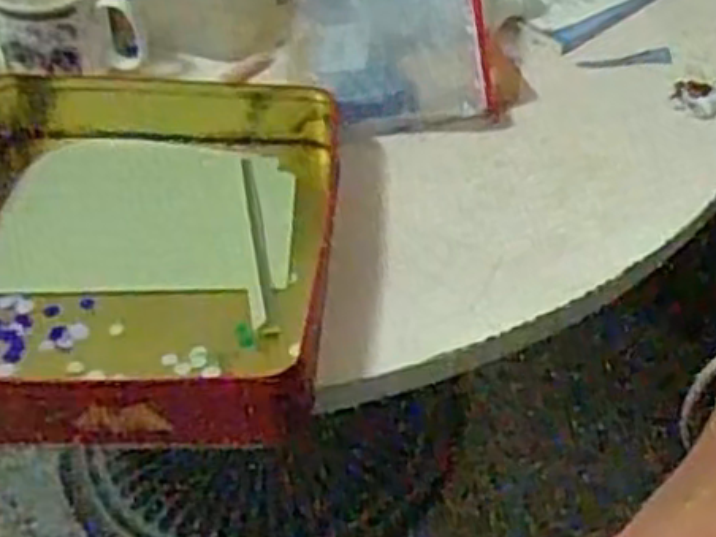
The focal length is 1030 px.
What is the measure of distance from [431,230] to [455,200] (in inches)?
1.36

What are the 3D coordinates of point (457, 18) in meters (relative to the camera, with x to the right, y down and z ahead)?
(0.079, -0.200, 0.806)

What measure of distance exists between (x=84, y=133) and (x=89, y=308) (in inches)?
6.26

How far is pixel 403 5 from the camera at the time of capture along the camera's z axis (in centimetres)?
80.0

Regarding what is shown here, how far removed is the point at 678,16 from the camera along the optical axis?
882mm

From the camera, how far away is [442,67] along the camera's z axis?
790mm

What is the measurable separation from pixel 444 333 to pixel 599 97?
10.98 inches

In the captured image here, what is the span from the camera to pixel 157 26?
0.85m

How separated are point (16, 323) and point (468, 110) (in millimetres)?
345

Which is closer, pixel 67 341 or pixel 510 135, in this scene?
pixel 67 341

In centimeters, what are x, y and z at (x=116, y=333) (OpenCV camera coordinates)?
(-13.8, 3.6, 64.5)

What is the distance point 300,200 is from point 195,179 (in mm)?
85

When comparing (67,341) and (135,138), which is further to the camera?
(135,138)

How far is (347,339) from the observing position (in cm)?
63.8

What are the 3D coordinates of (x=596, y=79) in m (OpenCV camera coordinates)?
(0.197, -0.156, 0.824)

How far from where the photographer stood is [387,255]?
69.0cm

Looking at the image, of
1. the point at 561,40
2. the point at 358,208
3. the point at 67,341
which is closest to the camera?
the point at 67,341

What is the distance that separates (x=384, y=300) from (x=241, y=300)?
87mm

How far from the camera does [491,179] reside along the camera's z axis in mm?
746

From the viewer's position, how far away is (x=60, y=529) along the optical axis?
1372mm

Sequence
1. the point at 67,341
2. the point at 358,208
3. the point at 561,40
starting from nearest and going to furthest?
1. the point at 67,341
2. the point at 358,208
3. the point at 561,40

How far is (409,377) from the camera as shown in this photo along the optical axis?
0.64m
